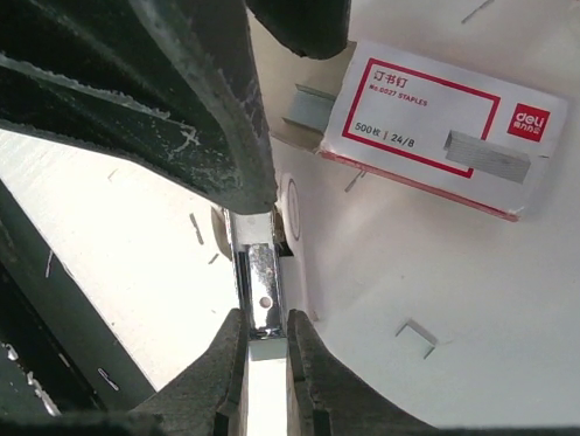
From where the picture was taken, the box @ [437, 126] is about 156 millimeters away.
In the photo, the box is found to the right of the gripper.
